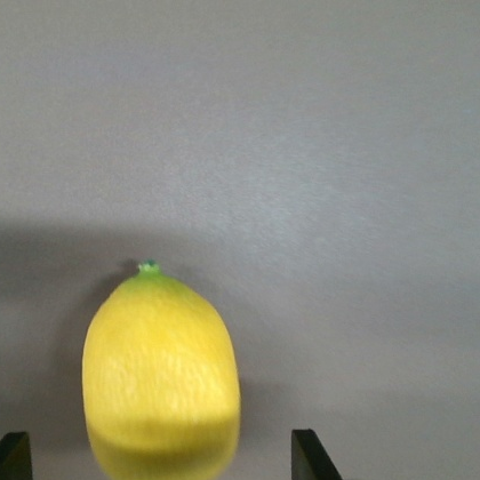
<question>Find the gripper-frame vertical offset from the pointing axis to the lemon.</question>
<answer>up 3.3 cm</answer>
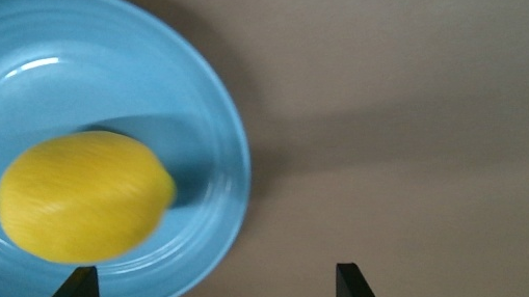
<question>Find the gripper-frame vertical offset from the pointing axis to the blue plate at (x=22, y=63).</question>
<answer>up 8.5 cm</answer>
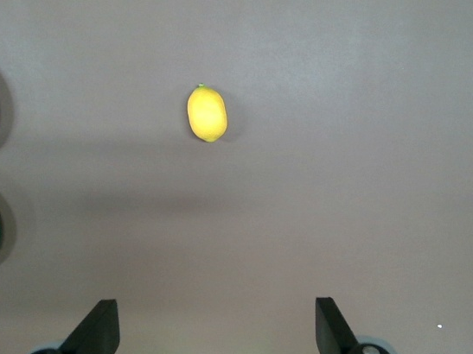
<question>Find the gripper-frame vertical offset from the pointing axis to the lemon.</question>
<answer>up 13.6 cm</answer>
